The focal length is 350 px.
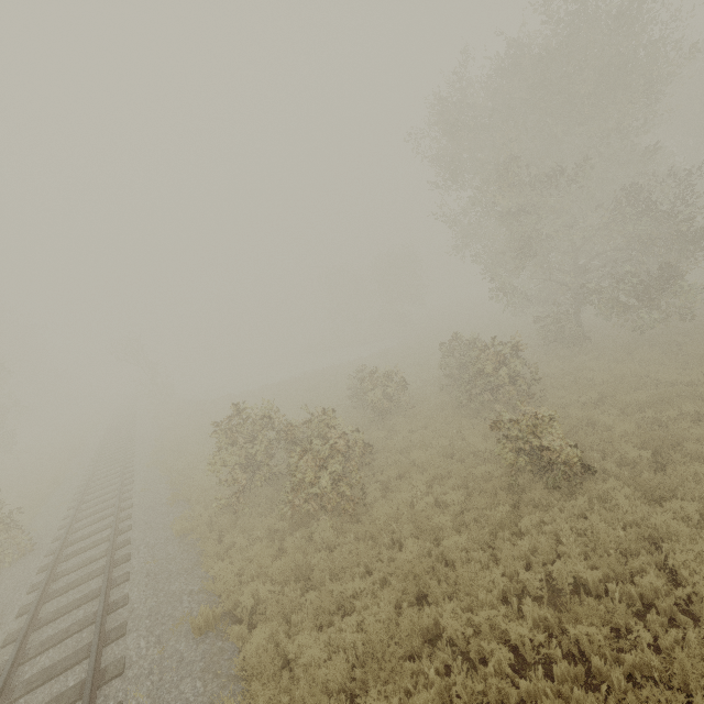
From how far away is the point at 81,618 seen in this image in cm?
799

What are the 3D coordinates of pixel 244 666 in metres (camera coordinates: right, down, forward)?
(-1.94, 5.68, 6.37)

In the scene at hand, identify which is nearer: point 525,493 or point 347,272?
point 525,493

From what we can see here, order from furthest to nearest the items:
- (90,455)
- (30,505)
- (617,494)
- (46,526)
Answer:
(90,455) → (30,505) → (46,526) → (617,494)

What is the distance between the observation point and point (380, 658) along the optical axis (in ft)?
18.6

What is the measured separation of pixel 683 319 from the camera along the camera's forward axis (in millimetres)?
16219

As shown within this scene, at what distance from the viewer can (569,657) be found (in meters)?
5.40

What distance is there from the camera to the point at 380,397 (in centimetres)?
1661

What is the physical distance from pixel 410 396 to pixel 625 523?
12278 mm

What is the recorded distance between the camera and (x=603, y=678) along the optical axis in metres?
5.00

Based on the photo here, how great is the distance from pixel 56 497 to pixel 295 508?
15241 millimetres

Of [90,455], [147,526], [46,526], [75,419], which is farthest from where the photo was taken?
[75,419]

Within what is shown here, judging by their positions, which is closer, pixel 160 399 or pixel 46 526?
pixel 46 526

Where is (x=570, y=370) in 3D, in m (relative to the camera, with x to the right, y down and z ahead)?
(10.14, 0.84, 16.34)

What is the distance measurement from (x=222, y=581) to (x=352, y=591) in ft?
10.5

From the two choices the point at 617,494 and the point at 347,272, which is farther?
the point at 347,272

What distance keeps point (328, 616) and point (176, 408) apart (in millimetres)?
31795

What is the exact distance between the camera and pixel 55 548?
38.3 feet

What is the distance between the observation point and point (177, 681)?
20.0 feet

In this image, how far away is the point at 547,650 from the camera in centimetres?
524

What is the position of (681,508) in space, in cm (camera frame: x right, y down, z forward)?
(687, 327, 734)
